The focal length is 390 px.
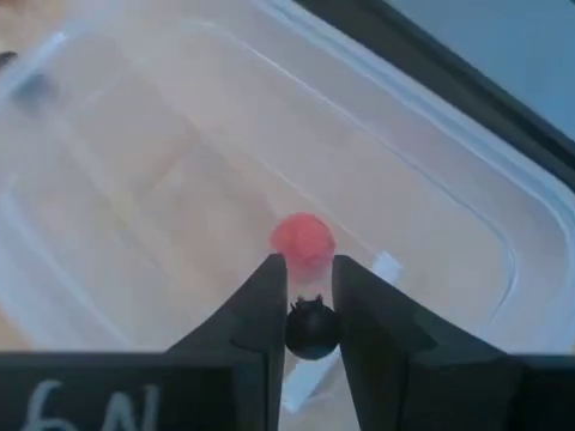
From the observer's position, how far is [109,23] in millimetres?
225

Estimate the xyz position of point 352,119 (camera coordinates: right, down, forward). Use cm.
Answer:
(3.3, -5.0, 20.2)

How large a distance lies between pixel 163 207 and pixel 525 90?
196 millimetres

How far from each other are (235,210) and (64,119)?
10.9 cm

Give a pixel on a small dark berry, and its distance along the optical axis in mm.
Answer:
[309, 332], 88 mm

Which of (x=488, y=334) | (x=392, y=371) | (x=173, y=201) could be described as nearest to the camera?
(x=392, y=371)

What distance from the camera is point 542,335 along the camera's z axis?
0.171m

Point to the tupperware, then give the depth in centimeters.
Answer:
(254,216), 18.8 centimeters

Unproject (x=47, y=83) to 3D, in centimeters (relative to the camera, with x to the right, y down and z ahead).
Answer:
(-13.6, -7.5, 21.3)

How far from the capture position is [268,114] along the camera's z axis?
205 mm

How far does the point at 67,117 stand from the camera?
0.678ft

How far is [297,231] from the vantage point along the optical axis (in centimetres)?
18.3

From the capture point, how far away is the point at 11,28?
22.6 cm

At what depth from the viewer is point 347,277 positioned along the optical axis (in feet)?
0.293

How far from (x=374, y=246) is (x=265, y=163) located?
67mm

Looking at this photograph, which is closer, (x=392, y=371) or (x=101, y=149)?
(x=392, y=371)

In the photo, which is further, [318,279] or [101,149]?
[101,149]

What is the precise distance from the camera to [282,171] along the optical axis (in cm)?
19.4

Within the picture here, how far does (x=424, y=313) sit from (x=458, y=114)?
15.9 cm
